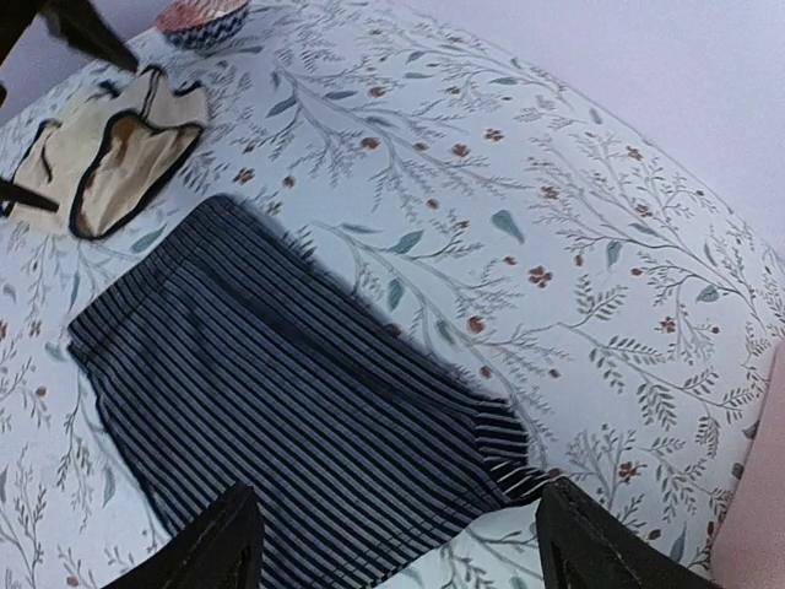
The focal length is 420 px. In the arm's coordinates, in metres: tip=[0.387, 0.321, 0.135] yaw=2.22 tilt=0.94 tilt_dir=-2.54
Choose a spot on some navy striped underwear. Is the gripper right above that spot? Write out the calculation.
Navy striped underwear: at (236, 367)
Where the gripper would land: (388, 503)
Error right in the image ≈ -0.086 m
Error up in the image ≈ 0.073 m
Image right, in the arm's axes = (cos(yaw), sin(yaw)) = (cos(2.22), sin(2.22)) = (-0.605, 0.797)
Image up, in the arm's axes = (-sin(yaw), cos(yaw)) = (-0.797, -0.605)
Move = error right · image right + error up · image up = -0.086 · (-0.605, 0.797) + 0.073 · (-0.797, -0.605) = (-0.006, -0.113) m
New position = tip + move = (0.387, 0.321) + (-0.006, -0.113) = (0.381, 0.208) m
Length of the move = √((-0.006)² + (-0.113)²) = 0.113 m
Lined up (within 0.02 m)? 0.113 ≥ 0.02, so no
